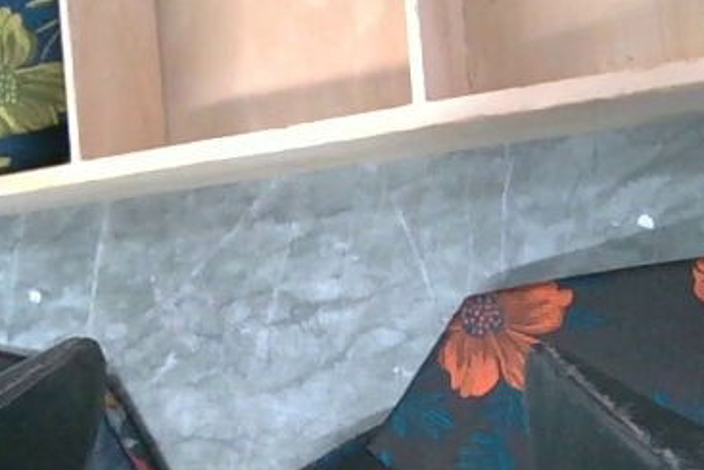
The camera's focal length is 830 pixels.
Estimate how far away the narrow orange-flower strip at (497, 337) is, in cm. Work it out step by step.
Actual size ≈ 3.6 cm
Endpoints: (462, 393), (529, 286)
Size in the image = √((529 − 462)² + (393 − 286)²) = 126 px
Distance from the camera = focal length × actual size / size in the image = 830 × 3.6 / 126 = 23.7 cm
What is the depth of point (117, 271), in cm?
30.5
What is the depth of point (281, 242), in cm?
27.8
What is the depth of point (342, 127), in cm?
21.4
